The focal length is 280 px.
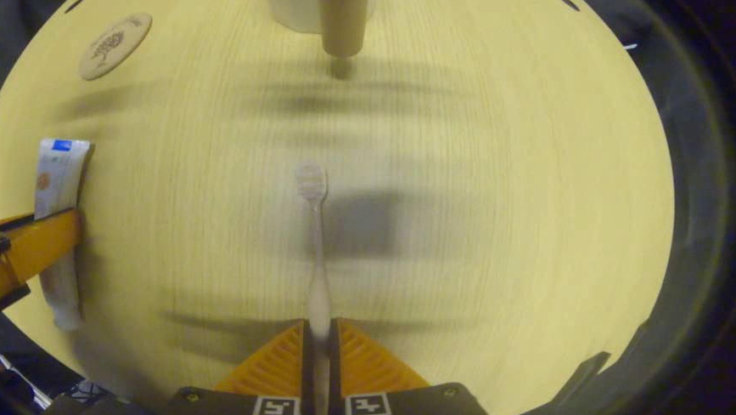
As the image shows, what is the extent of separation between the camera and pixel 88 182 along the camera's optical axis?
122 mm

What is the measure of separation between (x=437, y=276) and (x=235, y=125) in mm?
154

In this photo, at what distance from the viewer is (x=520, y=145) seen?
6.30 inches

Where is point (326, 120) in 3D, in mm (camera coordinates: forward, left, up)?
(146, 22, 56)

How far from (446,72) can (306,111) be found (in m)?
0.097

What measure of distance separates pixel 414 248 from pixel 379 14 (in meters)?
0.185

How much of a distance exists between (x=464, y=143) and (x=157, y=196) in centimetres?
19.3

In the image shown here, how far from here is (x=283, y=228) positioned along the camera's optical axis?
142 millimetres

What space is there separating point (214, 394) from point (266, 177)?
0.123m

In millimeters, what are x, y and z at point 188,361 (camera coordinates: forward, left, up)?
(130, 118, -125)

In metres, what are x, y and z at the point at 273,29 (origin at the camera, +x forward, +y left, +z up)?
(0.144, 0.058, 0.142)

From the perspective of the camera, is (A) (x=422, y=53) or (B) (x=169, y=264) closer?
(B) (x=169, y=264)

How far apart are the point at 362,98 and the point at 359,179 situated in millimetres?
55

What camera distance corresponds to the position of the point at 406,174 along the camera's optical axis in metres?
0.151

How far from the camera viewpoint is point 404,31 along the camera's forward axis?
0.507 feet

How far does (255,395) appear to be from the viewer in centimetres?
6.2

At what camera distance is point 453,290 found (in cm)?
15.2

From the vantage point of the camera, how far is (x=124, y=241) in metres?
0.127

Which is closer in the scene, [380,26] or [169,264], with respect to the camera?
[169,264]

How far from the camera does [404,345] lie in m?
0.149
